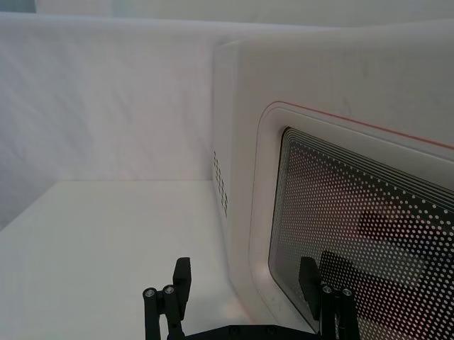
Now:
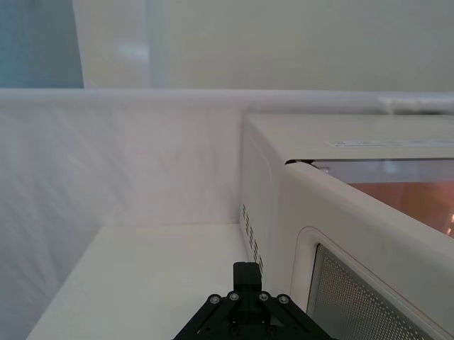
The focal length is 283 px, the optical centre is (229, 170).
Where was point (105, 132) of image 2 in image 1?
[57, 68]
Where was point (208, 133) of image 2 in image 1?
[176, 73]
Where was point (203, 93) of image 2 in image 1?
[170, 26]
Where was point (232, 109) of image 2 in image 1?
[203, 45]
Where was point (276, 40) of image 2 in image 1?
out of view
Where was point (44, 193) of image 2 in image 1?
out of view
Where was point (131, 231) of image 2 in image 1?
[89, 186]
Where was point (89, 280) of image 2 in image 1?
[29, 229]
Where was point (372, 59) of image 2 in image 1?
out of view
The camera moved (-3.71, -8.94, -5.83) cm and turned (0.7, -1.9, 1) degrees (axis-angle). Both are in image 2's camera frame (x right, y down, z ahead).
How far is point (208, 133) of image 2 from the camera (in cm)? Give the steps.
Match in image 1: (176, 73)
Lens distortion: small
With the camera's turn undone = (176, 73) rotated by (-0.7, 1.9, -1) degrees = (184, 78)
Shift in y = 78 − 133 = -55 px
Pixels from centre = 78 − 170 = -92 px
Depth = (focal length × move down − pixels from centre × move ahead) ÷ shift = (283 × (-8.94) − (-92) × (-5.83)) ÷ (-55) = (-2530.02 − 536.36) ÷ (-55) = -3066.38 ÷ (-55) = 55.8 cm
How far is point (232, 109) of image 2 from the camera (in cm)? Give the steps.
Match in image 1: (203, 45)
Lens distortion: small
With the camera's turn undone = (203, 45) rotated by (-0.7, 1.9, -1) degrees = (210, 50)
Shift in y = 50 − 109 = -59 px
Pixels from centre = 50 − 170 = -120 px
Depth = (focal length × move down − pixels from centre × move ahead) ÷ shift = (283 × (-8.94) − (-120) × (-5.83)) ÷ (-59) = (-2530.02 − 699.6) ÷ (-59) = -3229.62 ÷ (-59) = 54.7 cm
